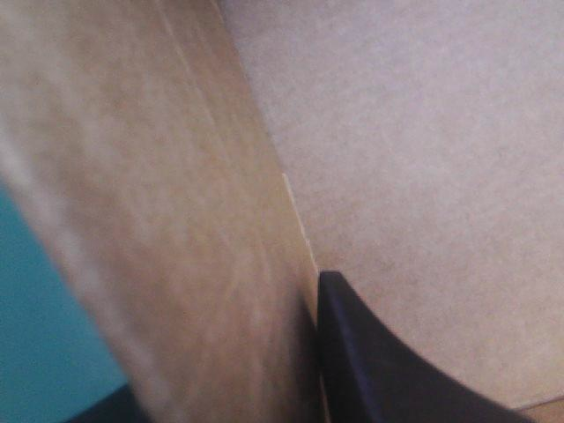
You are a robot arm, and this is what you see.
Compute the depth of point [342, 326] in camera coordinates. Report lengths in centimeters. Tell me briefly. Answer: About 8.7 centimetres from the camera.
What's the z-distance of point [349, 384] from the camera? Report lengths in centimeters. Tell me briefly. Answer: Approximately 7.5 centimetres.
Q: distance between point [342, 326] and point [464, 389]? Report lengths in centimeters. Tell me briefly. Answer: About 2.6 centimetres apart.
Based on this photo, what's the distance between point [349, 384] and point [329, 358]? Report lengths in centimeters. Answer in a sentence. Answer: I'd say 2.3 centimetres.
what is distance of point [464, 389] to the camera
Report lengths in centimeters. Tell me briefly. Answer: 6.6 centimetres.
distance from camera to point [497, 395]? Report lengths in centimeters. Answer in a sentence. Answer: That's 19.5 centimetres.
